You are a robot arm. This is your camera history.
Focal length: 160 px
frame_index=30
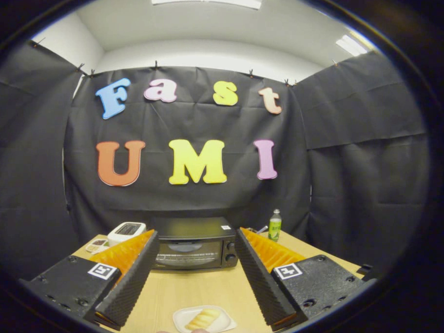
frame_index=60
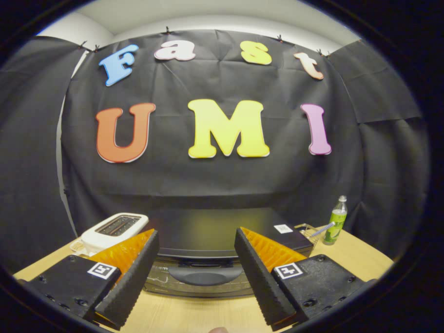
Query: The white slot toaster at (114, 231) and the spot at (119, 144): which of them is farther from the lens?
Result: the spot at (119, 144)
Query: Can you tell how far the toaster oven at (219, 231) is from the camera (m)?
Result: 0.288 m
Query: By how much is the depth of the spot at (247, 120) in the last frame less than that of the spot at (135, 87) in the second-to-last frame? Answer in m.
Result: 0.187 m
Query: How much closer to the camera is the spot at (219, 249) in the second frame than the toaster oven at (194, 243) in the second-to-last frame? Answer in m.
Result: 0.240 m
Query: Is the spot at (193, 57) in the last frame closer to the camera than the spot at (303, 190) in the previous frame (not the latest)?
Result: yes
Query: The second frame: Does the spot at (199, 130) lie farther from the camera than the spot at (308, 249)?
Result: yes
